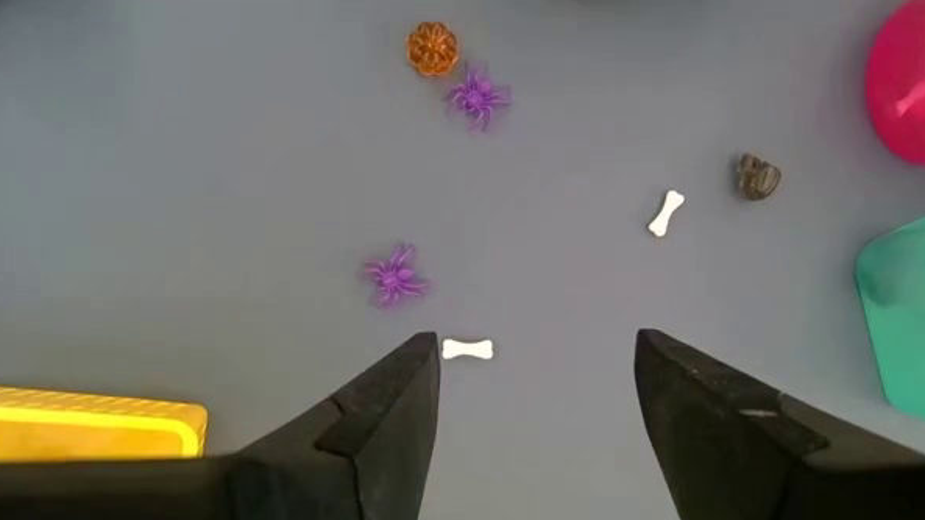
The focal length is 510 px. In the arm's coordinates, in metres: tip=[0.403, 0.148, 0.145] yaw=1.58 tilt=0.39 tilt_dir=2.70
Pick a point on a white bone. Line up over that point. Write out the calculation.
White bone: at (468, 349)
Spot straight below the gripper: (459, 310)
Gap right in the picture ~ 0.004 m
Gap up in the picture ~ -0.019 m
Picture right, in the arm's axes = (cos(yaw), sin(yaw)) = (cos(1.58), sin(1.58)) = (-0.009, 1.000)
Picture up, in the arm's axes = (-sin(yaw), cos(yaw)) = (-1.000, -0.009)
Move = gap right * picture right + gap up * picture up = 0.004 * (-0.009, 1.000) + (-0.019) * (-1.000, -0.009) = (0.019, 0.004) m
New position = tip + move = (0.403, 0.148) + (0.019, 0.004) = (0.422, 0.152) m
Length of the move = sqrt(0.019**2 + 0.004**2) = 0.019 m
Lined up before moving (within 0.02 m)? 0.019 < 0.02, so yes
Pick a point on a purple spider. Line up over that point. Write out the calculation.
Purple spider: at (398, 277)
Spot straight below the gripper: (459, 310)
Gap right in the picture ~ -0.030 m
Gap up in the picture ~ 0.016 m
Picture right, in the arm's axes = (cos(yaw), sin(yaw)) = (cos(1.58), sin(1.58)) = (-0.009, 1.000)
Picture up, in the arm's axes = (-sin(yaw), cos(yaw)) = (-1.000, -0.009)
Move = gap right * picture right + gap up * picture up = -0.030 * (-0.009, 1.000) + 0.016 * (-1.000, -0.009) = (-0.016, -0.030) m
New position = tip + move = (0.403, 0.148) + (-0.016, -0.030) = (0.387, 0.118) m
Length of the move = sqrt((-0.016)**2 + (-0.030)**2) = 0.034 m
Lined up before moving (within 0.02 m)? 0.034 >= 0.02, so no
